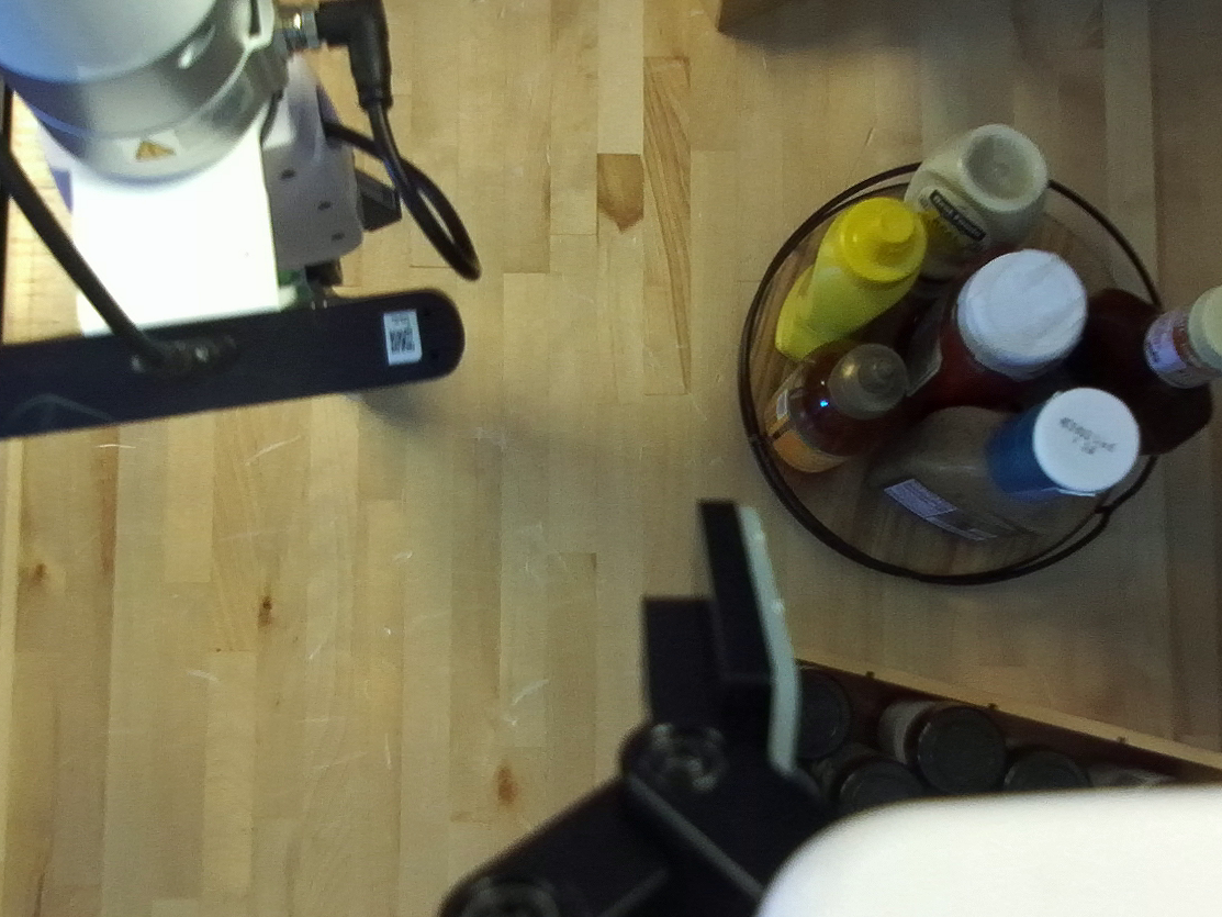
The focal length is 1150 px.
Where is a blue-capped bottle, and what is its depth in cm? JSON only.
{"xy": [996, 476], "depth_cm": 51.2}
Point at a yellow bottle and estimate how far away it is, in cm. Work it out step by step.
Position in the image: (871, 249)
Endpoints: (814, 260), (889, 306)
Apparent span = √((889 - 814)² + (306 - 260)²) = 88 px
True span ≈ 4.2 cm
Depth = focal length × true span / apparent span = 1150 × 4.2 / 88 = 54.9 cm
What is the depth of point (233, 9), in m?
0.336
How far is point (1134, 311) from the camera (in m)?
0.530
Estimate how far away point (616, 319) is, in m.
0.691
